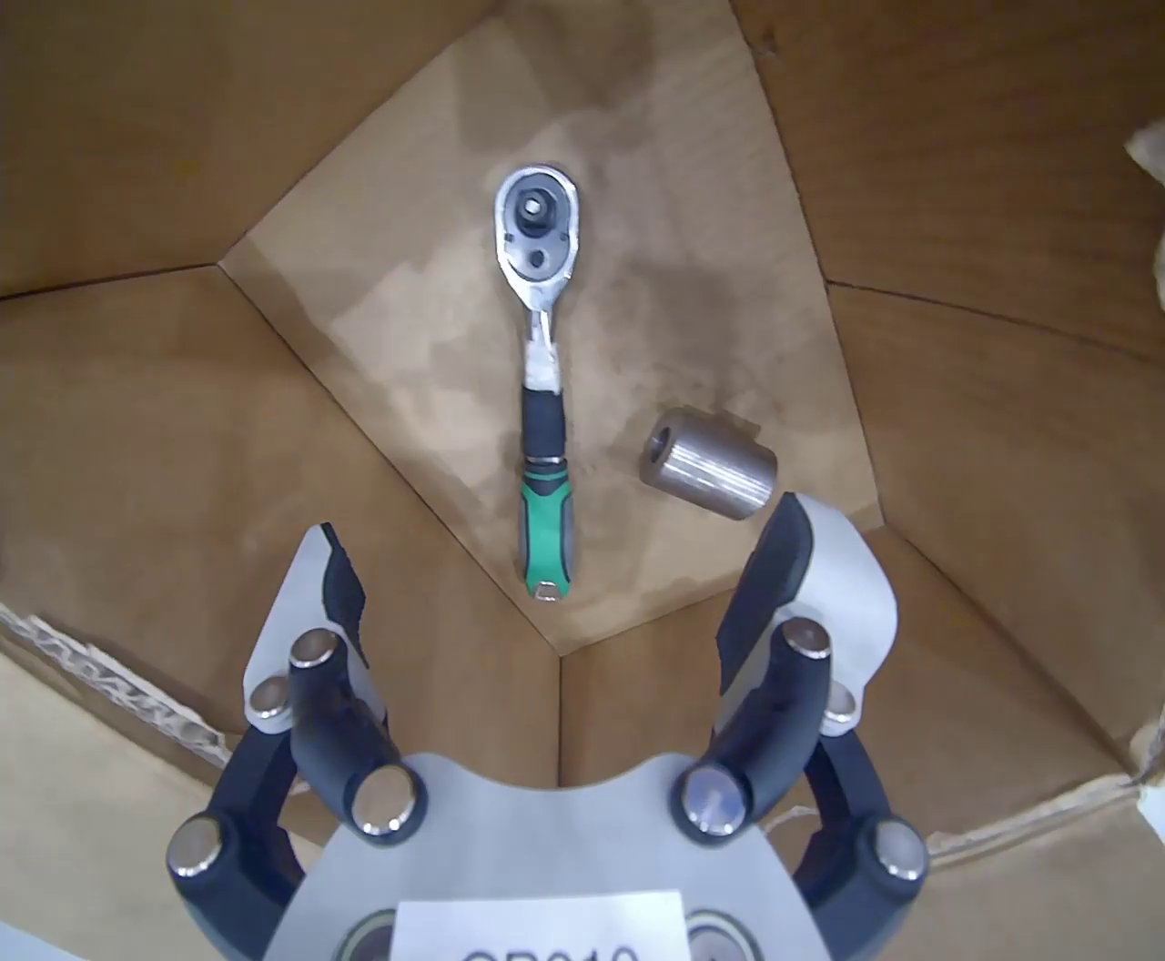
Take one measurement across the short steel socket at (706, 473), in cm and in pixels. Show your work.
True size: about 4.0 cm
Edge pixels: (694, 503), (728, 424)
Apparent size = sqrt((728 - 694)^2 + (503 - 424)^2) = 86 px
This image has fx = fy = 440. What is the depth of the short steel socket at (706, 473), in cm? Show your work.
Depth = focal length * true size / apparent size = 440 * 4.0 / 86 = 20.5 cm
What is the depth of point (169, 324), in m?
0.157
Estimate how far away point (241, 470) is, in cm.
16.2
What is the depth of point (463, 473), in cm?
24.2
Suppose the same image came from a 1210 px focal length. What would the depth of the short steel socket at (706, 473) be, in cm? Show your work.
Depth = focal length * true size / apparent size = 1210 * 4.0 / 86 = 56.3 cm
